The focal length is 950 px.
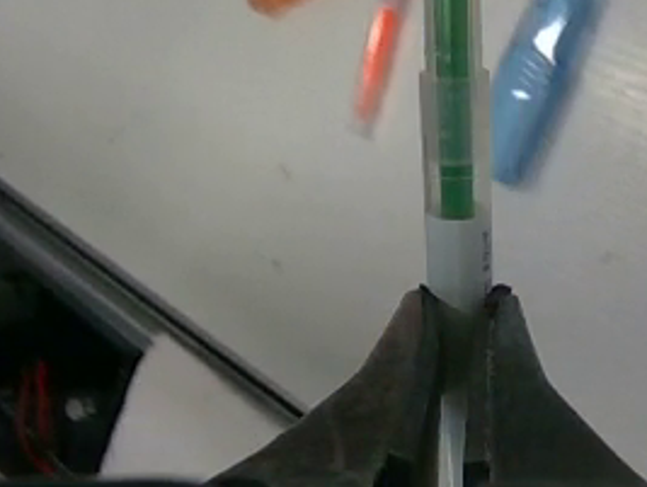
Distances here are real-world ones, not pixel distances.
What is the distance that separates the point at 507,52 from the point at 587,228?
70 millimetres

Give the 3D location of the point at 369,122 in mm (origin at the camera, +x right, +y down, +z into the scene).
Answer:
(19, -50, 393)

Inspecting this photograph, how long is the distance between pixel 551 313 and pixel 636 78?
0.282ft

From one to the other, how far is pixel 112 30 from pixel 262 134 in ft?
0.467

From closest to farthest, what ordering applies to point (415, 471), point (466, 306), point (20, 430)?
point (415, 471), point (466, 306), point (20, 430)

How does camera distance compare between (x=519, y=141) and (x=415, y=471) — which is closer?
(x=415, y=471)

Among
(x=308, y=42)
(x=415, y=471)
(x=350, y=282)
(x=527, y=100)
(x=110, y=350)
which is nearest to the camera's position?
(x=415, y=471)

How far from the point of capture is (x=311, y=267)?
0.408 meters

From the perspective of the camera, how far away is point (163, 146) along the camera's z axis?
1.603 ft

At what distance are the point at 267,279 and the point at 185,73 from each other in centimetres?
12.1

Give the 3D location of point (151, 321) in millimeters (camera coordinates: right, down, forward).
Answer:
(-79, 36, 474)

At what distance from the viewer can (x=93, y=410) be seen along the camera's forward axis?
0.491 m

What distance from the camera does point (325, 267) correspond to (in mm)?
402

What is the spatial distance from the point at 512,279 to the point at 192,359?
0.168m

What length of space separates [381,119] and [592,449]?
312mm

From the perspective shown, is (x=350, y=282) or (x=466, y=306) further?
(x=350, y=282)

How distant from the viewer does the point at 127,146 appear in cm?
51.0

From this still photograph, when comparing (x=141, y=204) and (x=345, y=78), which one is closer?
(x=345, y=78)

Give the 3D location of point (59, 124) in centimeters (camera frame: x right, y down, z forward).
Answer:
(-14.4, -6.7, 55.8)

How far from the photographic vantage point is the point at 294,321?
412 mm

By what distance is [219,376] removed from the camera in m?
0.432

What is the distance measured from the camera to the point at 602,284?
12.23 inches

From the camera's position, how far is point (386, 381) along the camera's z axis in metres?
0.107
